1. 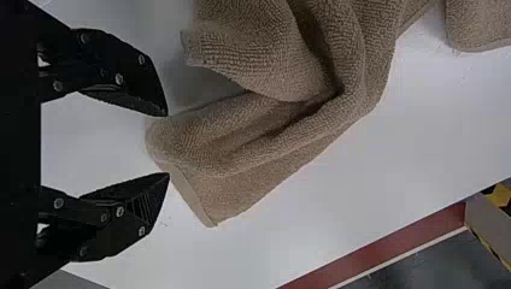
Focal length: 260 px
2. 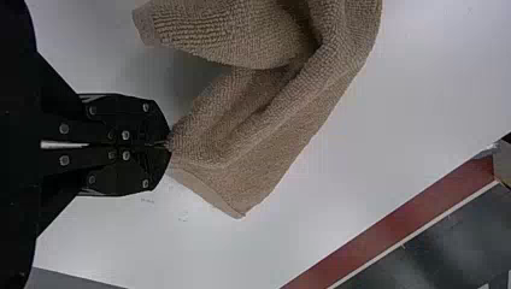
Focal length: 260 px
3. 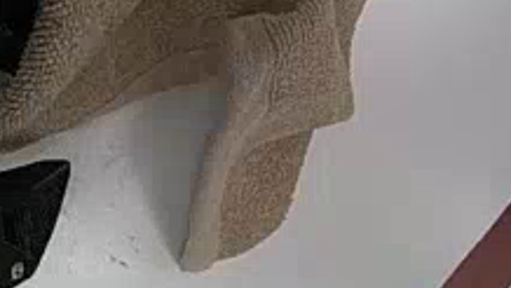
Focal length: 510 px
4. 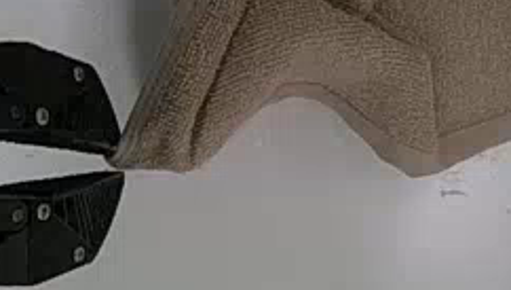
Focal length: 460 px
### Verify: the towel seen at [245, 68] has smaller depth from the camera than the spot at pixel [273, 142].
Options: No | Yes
Yes

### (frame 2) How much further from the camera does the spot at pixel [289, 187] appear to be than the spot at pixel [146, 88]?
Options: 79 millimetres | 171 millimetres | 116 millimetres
116 millimetres

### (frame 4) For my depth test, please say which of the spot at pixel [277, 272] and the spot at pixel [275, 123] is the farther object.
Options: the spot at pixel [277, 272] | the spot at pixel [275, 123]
the spot at pixel [277, 272]

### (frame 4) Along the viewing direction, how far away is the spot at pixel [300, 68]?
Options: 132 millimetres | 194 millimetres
194 millimetres

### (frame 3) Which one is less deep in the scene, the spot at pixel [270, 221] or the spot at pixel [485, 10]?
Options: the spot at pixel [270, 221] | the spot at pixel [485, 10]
the spot at pixel [270, 221]

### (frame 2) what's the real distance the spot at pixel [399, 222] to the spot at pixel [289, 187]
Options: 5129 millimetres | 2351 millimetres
2351 millimetres

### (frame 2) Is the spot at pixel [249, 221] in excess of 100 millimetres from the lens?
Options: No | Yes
Yes

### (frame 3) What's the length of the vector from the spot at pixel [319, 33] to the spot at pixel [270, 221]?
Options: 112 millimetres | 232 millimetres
112 millimetres

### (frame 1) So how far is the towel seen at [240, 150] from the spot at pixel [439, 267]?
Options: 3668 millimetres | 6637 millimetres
3668 millimetres

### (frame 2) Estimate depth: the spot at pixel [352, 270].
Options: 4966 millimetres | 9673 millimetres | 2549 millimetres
2549 millimetres

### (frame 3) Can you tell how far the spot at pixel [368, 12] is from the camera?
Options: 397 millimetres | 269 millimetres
269 millimetres

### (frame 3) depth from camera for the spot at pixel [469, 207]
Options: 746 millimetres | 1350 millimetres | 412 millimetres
412 millimetres

